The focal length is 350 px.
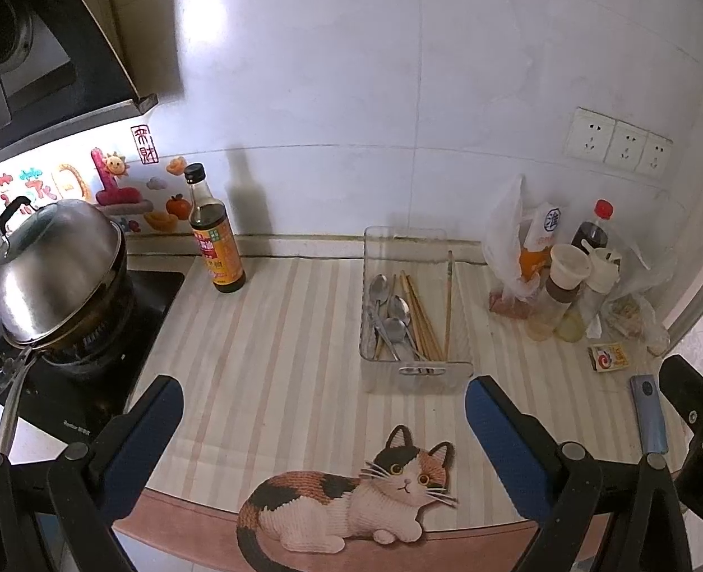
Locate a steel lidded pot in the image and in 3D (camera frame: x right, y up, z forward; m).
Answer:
(56, 272), at (-0.429, 0.017, 0.367)

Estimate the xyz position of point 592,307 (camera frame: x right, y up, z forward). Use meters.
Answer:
(0.416, -0.039, 0.484)

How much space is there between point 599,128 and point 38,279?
3.003 ft

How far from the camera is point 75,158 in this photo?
503 millimetres

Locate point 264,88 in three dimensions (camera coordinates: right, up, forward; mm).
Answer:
(-123, 290, 434)

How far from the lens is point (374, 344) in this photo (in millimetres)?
538

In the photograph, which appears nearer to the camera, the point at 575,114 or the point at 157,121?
the point at 575,114

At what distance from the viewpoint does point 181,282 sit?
62.4 cm

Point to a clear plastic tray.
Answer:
[412, 378]

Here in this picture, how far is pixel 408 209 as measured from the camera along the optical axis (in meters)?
0.593

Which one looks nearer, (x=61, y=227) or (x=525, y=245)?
(x=61, y=227)

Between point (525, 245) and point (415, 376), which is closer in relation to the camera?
point (415, 376)

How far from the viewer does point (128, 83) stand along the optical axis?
1.082ft

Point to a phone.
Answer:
[647,415]

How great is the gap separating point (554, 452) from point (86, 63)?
56.7 centimetres

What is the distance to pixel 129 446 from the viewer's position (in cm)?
7.0

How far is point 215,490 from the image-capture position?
372 millimetres

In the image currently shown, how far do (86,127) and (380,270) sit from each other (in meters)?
0.573

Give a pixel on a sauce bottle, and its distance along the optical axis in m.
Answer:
[213,232], 0.505 m

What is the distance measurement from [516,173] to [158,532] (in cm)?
77.1

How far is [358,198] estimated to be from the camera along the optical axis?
0.582 metres
